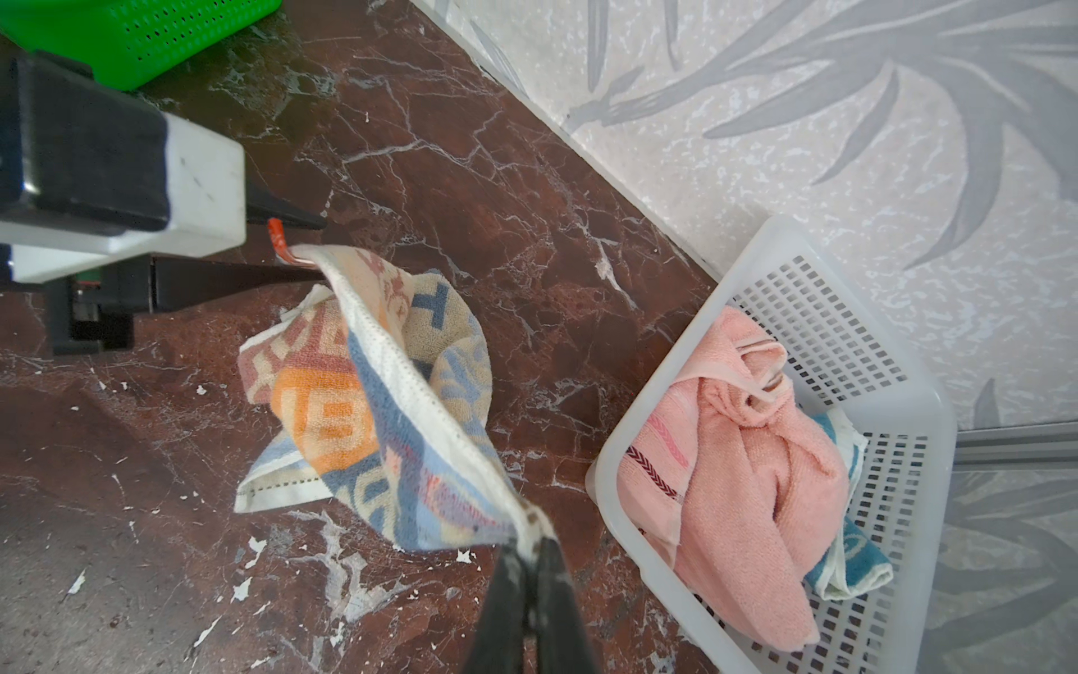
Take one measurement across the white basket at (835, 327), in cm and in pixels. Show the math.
Physical size ≈ 26.9 cm
Opposite edges: (669, 354), (926, 618)
Size in the image = sqrt((926 - 669)^2 + (618 - 354)^2) = 368 px
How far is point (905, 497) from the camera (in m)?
0.34
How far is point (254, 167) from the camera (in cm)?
32.4
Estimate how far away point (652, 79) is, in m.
0.40
